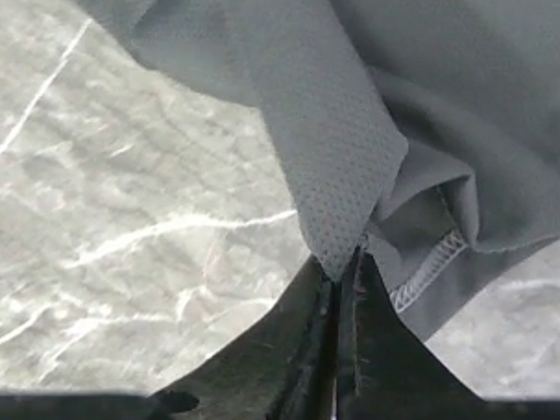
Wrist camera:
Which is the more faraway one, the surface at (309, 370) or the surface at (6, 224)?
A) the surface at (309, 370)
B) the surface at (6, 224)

B

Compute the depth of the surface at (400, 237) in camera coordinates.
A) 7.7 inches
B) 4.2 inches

A

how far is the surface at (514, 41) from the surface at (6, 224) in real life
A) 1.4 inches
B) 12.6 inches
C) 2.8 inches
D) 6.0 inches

D

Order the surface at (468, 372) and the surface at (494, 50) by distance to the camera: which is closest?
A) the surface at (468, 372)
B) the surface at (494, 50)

B

